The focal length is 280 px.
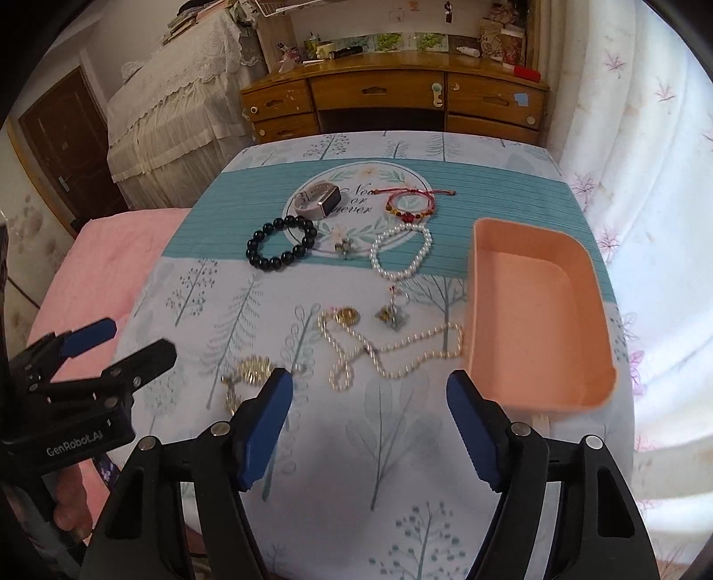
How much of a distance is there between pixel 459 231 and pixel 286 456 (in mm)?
294

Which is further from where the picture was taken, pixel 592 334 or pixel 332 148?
pixel 332 148

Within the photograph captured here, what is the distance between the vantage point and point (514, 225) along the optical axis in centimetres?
23.5

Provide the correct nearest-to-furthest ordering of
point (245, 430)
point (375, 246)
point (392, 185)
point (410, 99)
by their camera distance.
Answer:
point (245, 430), point (375, 246), point (392, 185), point (410, 99)

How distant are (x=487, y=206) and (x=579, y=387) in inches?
9.64

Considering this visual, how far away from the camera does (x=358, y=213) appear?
33.5 centimetres

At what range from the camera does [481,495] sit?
0.535 feet

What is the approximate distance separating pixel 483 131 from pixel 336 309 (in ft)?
2.973

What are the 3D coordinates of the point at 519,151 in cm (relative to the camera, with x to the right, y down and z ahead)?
(28.0, -28.6, 38.7)

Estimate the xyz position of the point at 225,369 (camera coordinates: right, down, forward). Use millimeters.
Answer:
(-147, 64, 249)

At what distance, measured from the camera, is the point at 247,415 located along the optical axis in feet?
0.266

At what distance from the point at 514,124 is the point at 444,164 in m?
0.638

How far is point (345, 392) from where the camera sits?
0.224m

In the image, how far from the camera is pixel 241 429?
0.074m

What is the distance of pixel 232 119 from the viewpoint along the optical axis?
93.7 cm

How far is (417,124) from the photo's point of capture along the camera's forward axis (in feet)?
2.709

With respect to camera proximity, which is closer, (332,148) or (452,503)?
(452,503)
